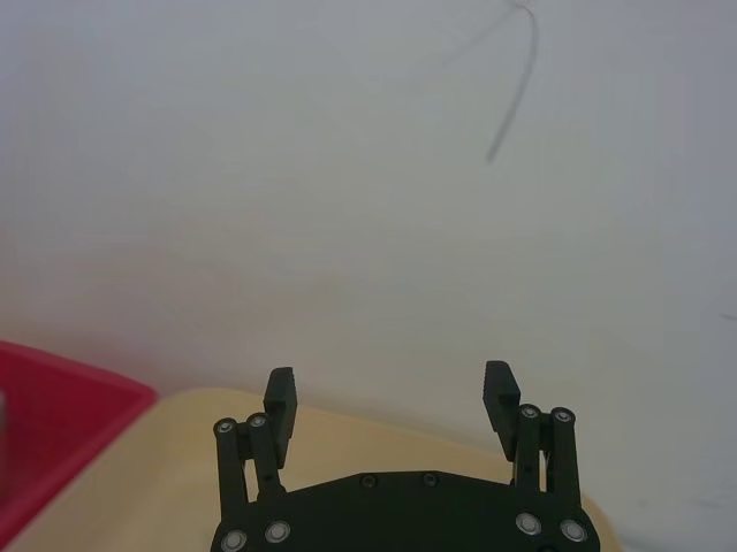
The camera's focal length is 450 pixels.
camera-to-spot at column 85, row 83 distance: 33 centimeters
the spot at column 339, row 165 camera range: 33 centimeters
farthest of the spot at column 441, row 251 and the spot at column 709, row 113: The spot at column 441, row 251
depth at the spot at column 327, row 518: 10 centimeters
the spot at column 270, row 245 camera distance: 37 centimeters
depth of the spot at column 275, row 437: 14 centimeters
